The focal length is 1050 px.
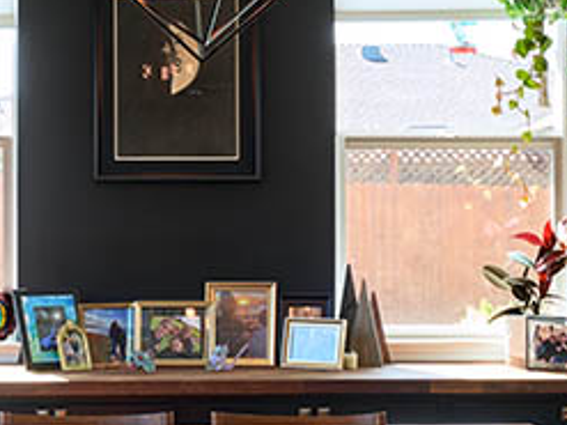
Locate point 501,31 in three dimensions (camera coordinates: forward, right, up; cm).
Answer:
(460, 93, 78)

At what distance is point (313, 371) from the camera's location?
13.4ft

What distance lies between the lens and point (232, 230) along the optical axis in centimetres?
433

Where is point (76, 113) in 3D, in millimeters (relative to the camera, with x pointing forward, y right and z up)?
(4249, -851, 407)

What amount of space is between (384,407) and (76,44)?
189 cm

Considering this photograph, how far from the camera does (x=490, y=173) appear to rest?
4.56m

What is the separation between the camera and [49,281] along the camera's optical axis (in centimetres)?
422

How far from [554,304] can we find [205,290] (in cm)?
150

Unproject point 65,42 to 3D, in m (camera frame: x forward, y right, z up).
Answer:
(4.25, -0.90, 0.70)

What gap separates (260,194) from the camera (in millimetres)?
4339

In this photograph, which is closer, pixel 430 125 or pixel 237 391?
pixel 237 391

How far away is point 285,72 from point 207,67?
327mm

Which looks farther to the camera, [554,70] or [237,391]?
[554,70]

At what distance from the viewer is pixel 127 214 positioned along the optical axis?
427cm

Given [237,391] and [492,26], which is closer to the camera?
[237,391]

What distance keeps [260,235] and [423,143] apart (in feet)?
2.66

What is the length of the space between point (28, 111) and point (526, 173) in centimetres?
212

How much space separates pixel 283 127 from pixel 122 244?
0.82 meters

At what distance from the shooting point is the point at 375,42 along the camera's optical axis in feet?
14.9

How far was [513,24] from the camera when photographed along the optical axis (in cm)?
453

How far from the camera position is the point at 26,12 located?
4.23m
